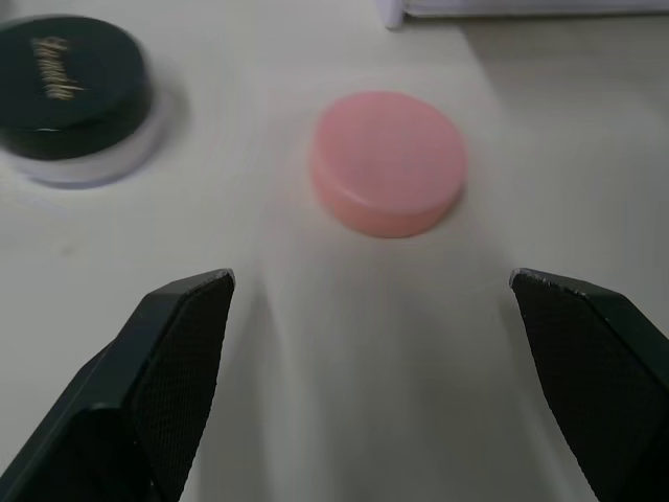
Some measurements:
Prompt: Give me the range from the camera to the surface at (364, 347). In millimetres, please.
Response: 118 millimetres

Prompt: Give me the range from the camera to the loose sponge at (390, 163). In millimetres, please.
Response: 134 millimetres

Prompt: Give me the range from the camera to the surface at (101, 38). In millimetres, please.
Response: 127 millimetres

